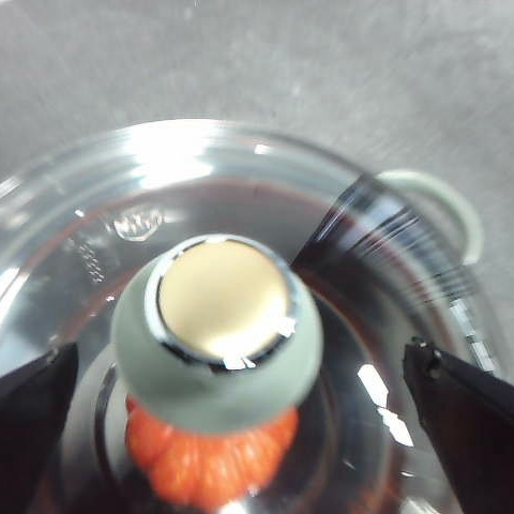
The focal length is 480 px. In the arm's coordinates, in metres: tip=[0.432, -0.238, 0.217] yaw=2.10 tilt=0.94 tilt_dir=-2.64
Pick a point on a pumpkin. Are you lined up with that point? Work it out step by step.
Pumpkin: at (210, 467)
Going straight down, the gripper lands at: (241, 380)
Gap right in the image ≈ -0.011 m
Gap up in the image ≈ -0.011 m
Image right, in the arm's axes = (cos(yaw), sin(yaw)) = (cos(2.10), sin(2.10)) = (-0.505, 0.863)
Image up, in the arm's axes = (-sin(yaw), cos(yaw)) = (-0.863, -0.505)
Move = gap right · image right + gap up · image up = -0.011 · (-0.505, 0.863) + (-0.011) · (-0.863, -0.505) = (0.015, -0.004) m
Target = tip + move = (0.432, -0.238) + (0.015, -0.004) = (0.447, -0.242) m
Distance to move = √(0.015² + (-0.004)²) = 0.016 m
Lined up (within 0.02 m)? 0.016 < 0.02, so yes
